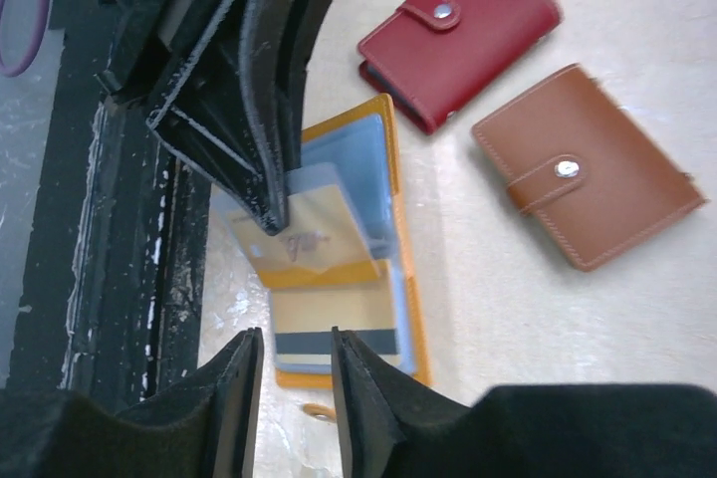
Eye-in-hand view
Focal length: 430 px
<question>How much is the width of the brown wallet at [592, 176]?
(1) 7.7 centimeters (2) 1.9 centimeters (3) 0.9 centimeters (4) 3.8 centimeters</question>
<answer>(1) 7.7 centimeters</answer>
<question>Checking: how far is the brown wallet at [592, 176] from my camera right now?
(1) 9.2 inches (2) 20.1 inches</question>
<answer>(1) 9.2 inches</answer>
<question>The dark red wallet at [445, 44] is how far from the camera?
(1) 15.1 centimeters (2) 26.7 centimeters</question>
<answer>(2) 26.7 centimeters</answer>
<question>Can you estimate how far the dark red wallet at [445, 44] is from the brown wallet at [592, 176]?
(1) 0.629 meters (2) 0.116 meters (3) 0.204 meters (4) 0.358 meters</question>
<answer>(2) 0.116 meters</answer>
